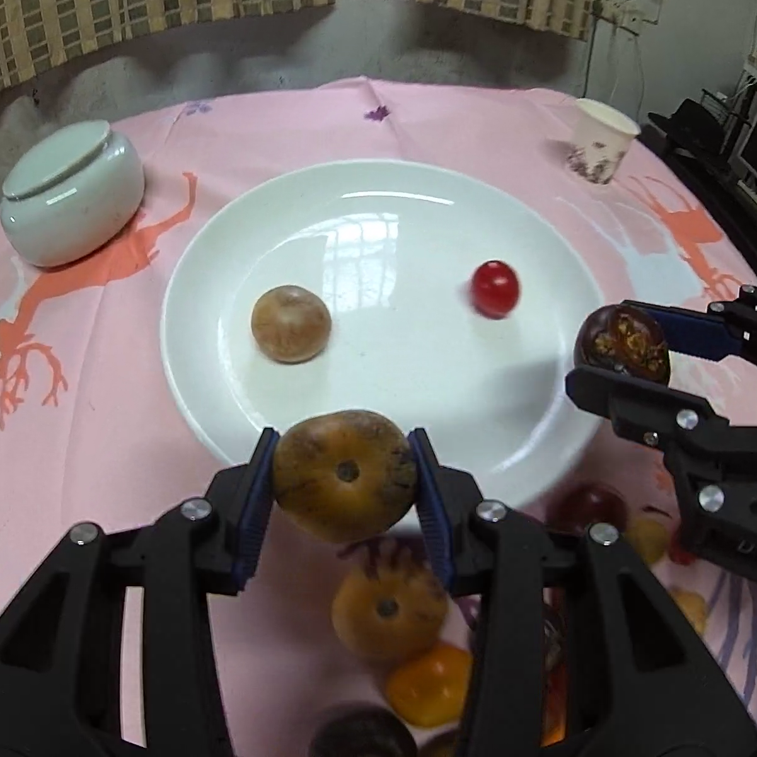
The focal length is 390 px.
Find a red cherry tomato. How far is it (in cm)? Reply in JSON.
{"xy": [494, 283], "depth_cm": 20.7}
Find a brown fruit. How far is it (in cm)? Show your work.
Pixel: (291, 323)
Endpoints: (251, 324), (331, 324)
Size in the image = 331 − 251 = 80 px
Physical size ≈ 4.0 cm
Depth = focal length × physical size / size in the image = 390 × 4.0 / 80 = 19.5 cm
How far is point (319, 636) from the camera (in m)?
0.13
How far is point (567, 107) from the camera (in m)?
0.44
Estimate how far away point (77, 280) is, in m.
0.25
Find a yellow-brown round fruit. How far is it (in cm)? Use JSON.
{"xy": [343, 471], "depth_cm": 9.6}
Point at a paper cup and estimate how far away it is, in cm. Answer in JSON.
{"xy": [602, 135], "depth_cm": 27.1}
